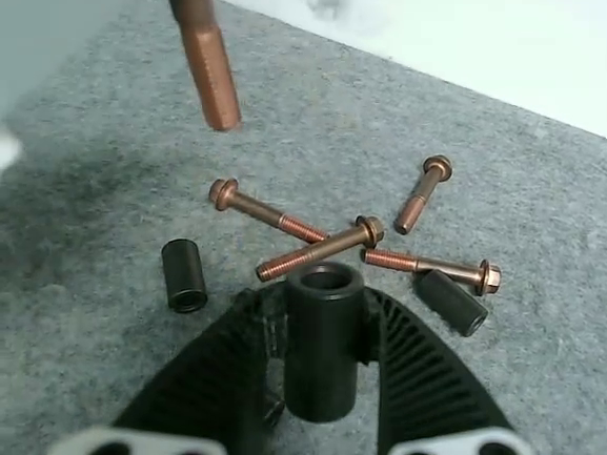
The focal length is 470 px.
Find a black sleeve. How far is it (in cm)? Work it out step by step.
Location: (324, 348)
Edges: (326, 262), (328, 421)
Size in pixels = sqrt((328 - 326)^2 + (421 - 262)^2) = 159 px
Real size: about 4.1 cm
Depth = focal length * real size / size in pixels = 470 * 4.1 / 159 = 12.1 cm
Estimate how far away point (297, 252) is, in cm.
25.4
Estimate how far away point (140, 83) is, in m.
0.356
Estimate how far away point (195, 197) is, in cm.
27.6
